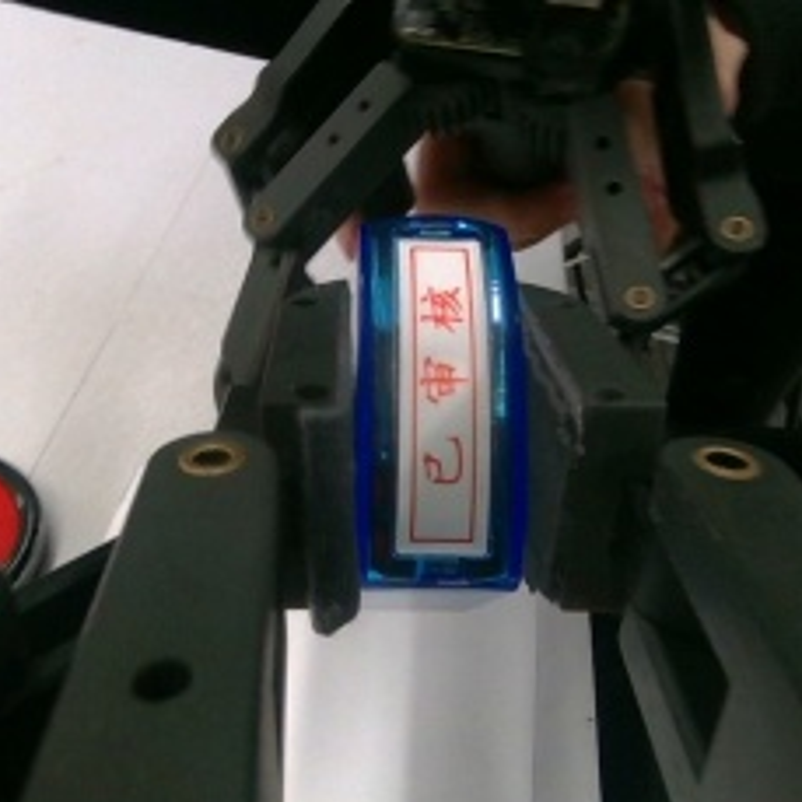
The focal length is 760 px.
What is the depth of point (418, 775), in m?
0.219
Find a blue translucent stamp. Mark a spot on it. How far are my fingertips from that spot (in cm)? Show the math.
Where the fingertips would meet: at (408, 387), depth ~ 10.8 cm
Blue translucent stamp: at (439, 393), depth ~ 8.5 cm
Forward = object depth - fingertip depth = 8.5 - 10.8 = -2.3 cm
Right of the fingertips ~ 0.3 cm
Down from the fingertips ~ 0.2 cm
Straight-line distance = sqrt(forward**2 + right**2 + down**2) = sqrt((-2.3)**2 + 0.3**2 + 0.2**2) = 2.3 cm
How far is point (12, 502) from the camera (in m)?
0.242
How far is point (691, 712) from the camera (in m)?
0.070
